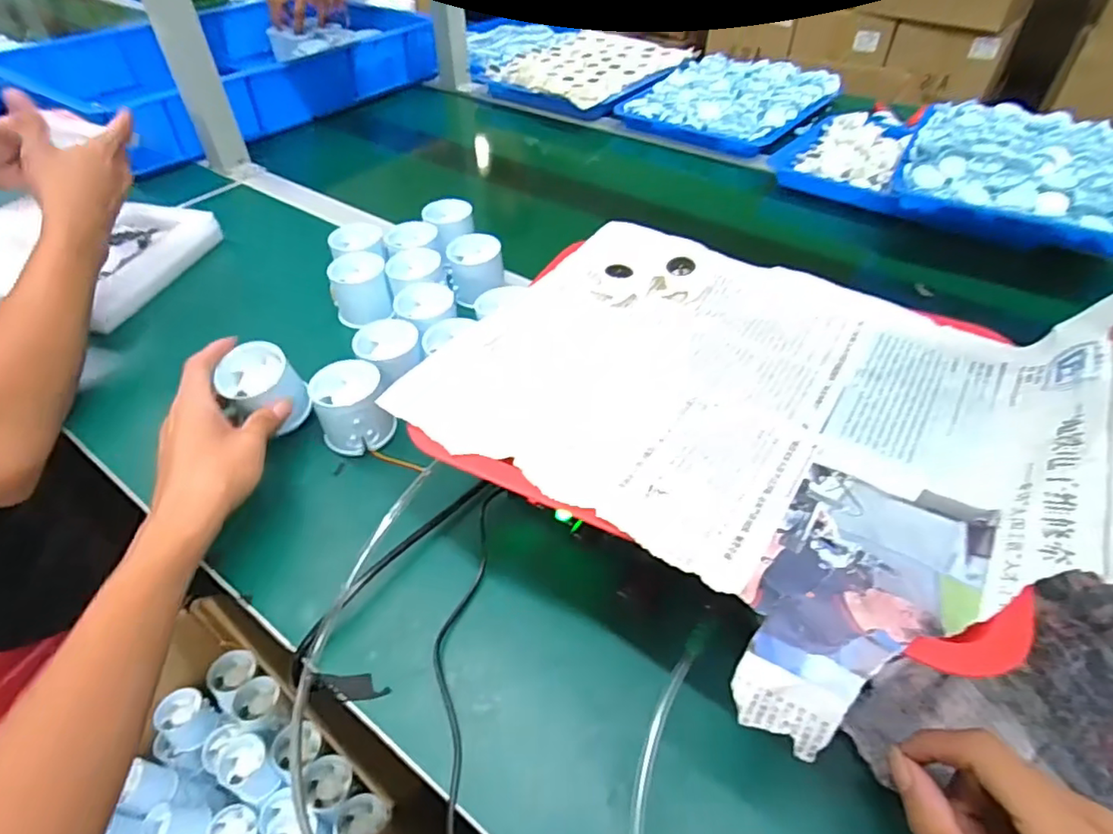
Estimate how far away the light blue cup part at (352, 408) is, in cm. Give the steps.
Endpoints: (332, 362), (364, 454)
Actual size ~ 7.4 cm
Apparent size = sqrt((364 - 332)**2 + (454 - 362)**2) = 97 px
Focal length ~ 600 px
Depth = focal length * actual size / apparent size = 600 * 7.4 / 97 = 45.8 cm
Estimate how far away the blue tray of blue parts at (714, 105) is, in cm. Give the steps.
Endpoints: (614, 115), (840, 79)
Actual size ~ 35.8 cm
Apparent size = sqrt((840 - 614)**2 + (115 - 79)**2) = 229 px
Depth = focal length * actual size / apparent size = 600 * 35.8 / 229 = 93.8 cm
